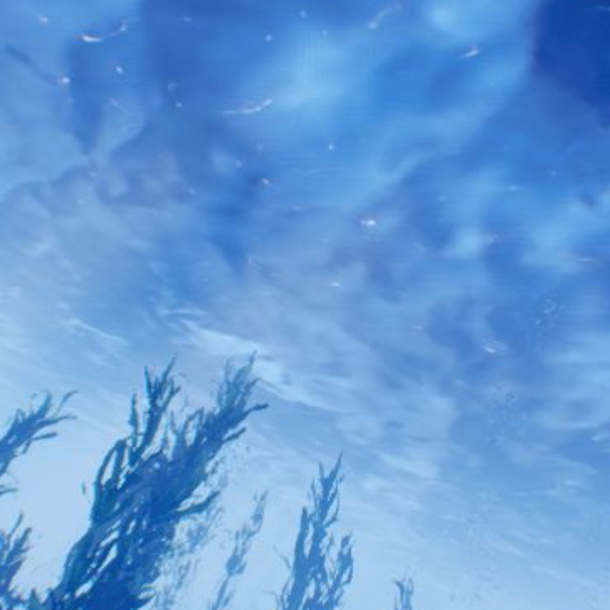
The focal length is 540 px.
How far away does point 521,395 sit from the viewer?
47.3ft

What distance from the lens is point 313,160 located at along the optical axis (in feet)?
33.0

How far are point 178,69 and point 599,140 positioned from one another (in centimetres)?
690

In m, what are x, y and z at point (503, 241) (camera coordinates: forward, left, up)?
(9.88, -3.75, 1.20)

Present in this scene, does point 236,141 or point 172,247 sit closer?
point 236,141

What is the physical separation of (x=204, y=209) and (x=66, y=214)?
5.01 m

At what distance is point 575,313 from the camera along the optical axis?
10.8 m

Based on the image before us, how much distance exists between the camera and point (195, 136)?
423 inches

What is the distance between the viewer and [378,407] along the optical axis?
18790 mm

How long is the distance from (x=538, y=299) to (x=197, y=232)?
819 centimetres

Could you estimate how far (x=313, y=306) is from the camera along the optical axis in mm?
14575

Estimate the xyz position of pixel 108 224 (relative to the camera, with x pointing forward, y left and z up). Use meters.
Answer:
(14.97, 5.25, 2.17)

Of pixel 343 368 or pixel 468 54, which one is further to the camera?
pixel 343 368

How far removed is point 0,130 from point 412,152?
9.88 meters

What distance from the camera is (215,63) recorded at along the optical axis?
9071mm

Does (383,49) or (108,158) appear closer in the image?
(383,49)

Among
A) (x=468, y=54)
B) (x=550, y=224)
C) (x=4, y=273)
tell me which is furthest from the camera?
(x=4, y=273)

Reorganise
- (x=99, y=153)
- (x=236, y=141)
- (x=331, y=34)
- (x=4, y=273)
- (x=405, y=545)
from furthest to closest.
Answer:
(x=405, y=545) > (x=4, y=273) > (x=99, y=153) > (x=236, y=141) > (x=331, y=34)

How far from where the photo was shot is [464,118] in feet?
26.5

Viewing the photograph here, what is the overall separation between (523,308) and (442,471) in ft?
42.0

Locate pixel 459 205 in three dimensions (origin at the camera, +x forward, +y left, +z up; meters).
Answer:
(9.58, -2.82, 1.79)

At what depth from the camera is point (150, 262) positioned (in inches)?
628

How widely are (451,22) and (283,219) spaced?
5.73 meters
